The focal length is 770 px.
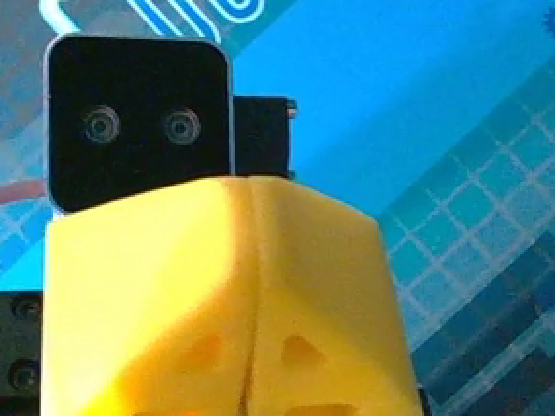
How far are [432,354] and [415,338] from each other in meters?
0.021

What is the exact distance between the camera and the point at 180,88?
0.586 ft

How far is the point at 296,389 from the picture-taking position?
0.089 m

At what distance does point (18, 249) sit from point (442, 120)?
15.58 inches

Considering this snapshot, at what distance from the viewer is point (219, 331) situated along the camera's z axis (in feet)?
0.270

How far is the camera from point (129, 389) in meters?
0.085

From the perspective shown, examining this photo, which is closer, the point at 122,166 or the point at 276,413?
the point at 276,413

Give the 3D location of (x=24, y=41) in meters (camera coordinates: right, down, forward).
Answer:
(-0.229, -0.150, 0.704)

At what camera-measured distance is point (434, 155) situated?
690 mm

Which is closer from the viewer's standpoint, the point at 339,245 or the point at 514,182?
the point at 339,245

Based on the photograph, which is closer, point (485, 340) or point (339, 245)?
point (339, 245)

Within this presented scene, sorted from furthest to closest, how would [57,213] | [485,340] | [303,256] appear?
[485,340]
[57,213]
[303,256]

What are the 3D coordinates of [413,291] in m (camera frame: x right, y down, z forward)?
(0.122, 0.076, 0.683)

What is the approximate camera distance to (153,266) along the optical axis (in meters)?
0.088

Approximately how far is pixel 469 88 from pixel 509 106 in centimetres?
3.8

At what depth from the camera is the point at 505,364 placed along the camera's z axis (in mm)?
674

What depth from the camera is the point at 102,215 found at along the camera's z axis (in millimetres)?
98

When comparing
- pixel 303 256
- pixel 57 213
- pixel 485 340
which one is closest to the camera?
pixel 303 256

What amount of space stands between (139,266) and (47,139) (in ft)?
0.289

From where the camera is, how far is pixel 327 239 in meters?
0.092

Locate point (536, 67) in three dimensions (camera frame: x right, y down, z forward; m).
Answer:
(0.231, -0.125, 0.692)

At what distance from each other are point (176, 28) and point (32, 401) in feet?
1.941

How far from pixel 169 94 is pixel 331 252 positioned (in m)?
0.097
